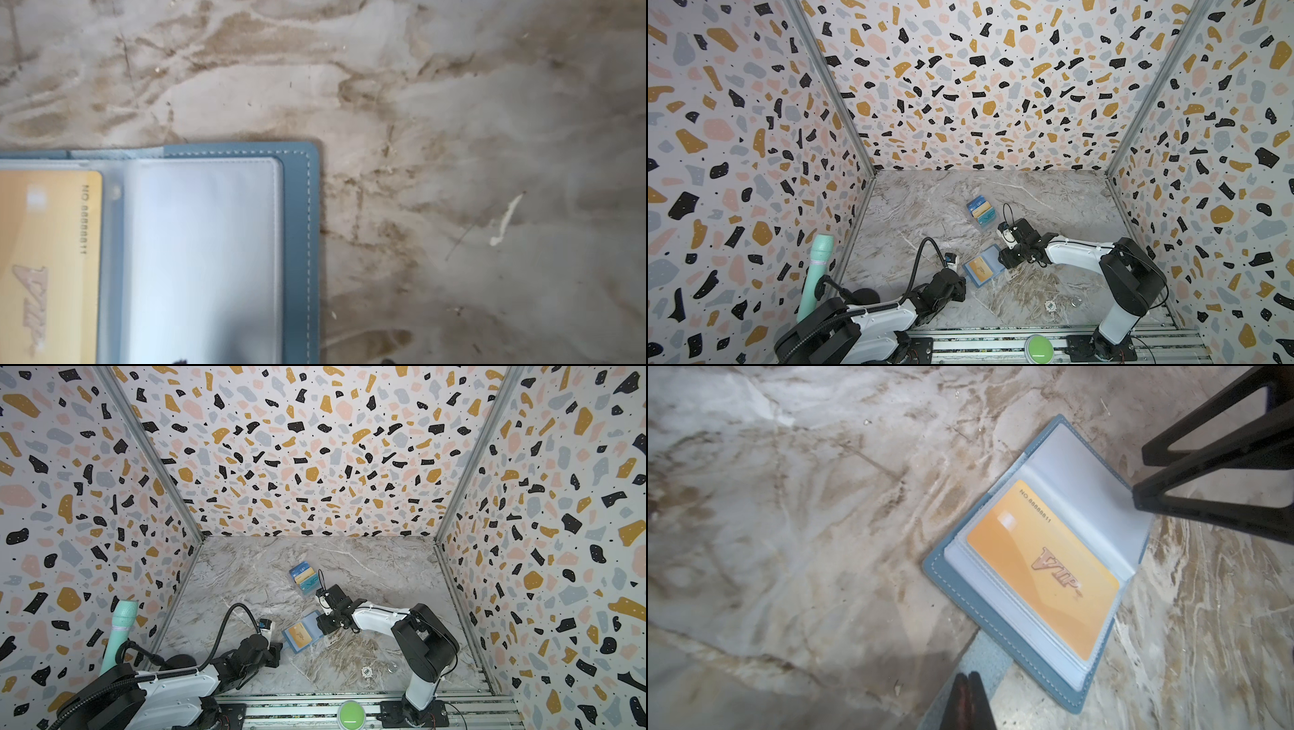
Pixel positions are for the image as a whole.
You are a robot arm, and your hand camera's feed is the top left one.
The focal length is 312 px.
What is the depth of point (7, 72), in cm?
13.6
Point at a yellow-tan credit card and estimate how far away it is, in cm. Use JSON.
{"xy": [38, 292], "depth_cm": 12.0}
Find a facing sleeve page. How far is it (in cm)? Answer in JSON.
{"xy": [201, 272], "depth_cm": 11.2}
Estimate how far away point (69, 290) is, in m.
0.118
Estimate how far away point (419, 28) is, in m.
0.109
